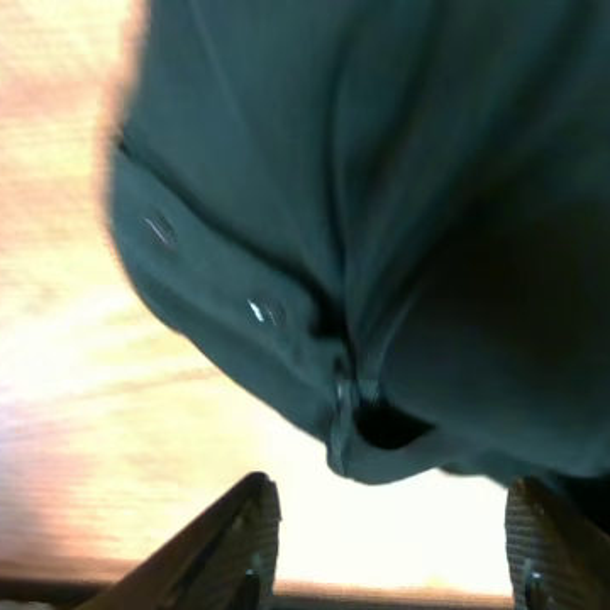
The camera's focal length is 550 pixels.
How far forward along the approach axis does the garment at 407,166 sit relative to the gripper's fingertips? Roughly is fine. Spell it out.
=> Twelve centimetres.
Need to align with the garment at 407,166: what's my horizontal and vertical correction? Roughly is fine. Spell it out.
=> Right one centimetre; up four centimetres.
